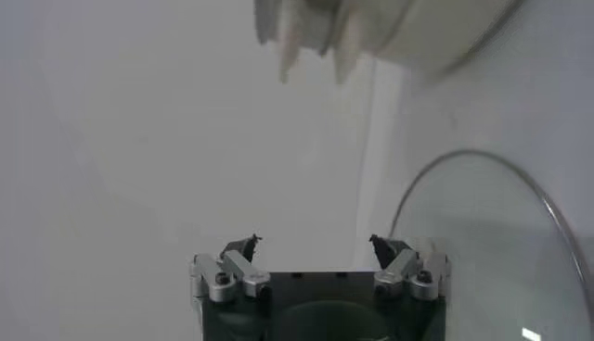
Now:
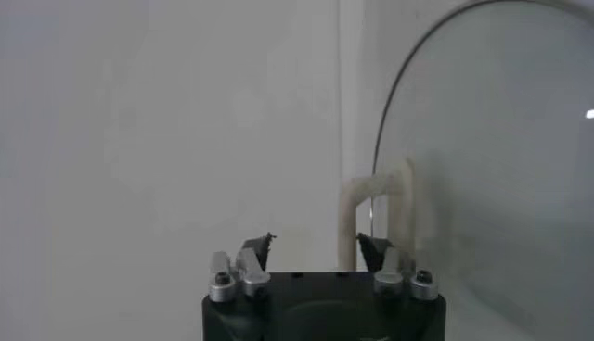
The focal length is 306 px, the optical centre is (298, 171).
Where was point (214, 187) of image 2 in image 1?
[246, 218]
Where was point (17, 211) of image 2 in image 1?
[77, 211]
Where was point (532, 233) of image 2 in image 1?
[502, 304]
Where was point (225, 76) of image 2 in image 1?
[271, 127]
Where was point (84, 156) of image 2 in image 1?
[143, 173]
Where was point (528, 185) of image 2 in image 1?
[503, 274]
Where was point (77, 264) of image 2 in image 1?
[117, 265]
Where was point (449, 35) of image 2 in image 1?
[465, 161]
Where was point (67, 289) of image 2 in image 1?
[103, 286]
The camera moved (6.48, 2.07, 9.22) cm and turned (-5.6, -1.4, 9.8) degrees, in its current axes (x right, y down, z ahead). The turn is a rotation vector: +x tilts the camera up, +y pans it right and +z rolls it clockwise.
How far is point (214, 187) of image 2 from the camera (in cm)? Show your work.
In image 1: (246, 218)
Lens distortion: small
Corrected for the turn = (246, 218) rotated by (5.6, 1.4, -9.8) degrees = (260, 195)
Parallax in x = 260 - 214 = 46 px
Pixels from centre = 260 - 298 = -38 px
Depth = (focal length * move right - pixels from centre * move ahead) / parallax = (306 * 6.48 - (-38) * 9.22) / 46 = (1982.88 - (-350.36)) / 46 = 2333.24 / 46 = 50.7 cm
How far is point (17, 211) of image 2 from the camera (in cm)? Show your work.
In image 1: (77, 211)
Lens distortion: small
Corrected for the turn = (77, 211) rotated by (5.6, 1.4, -9.8) degrees = (98, 216)
Parallax in x = 98 - 17 = 81 px
Pixels from centre = 98 - 298 = -200 px
Depth = (focal length * move right - pixels from centre * move ahead) / parallax = (306 * 6.48 - (-200) * 9.22) / 81 = (1982.88 - (-1844)) / 81 = 3826.88 / 81 = 47.2 cm
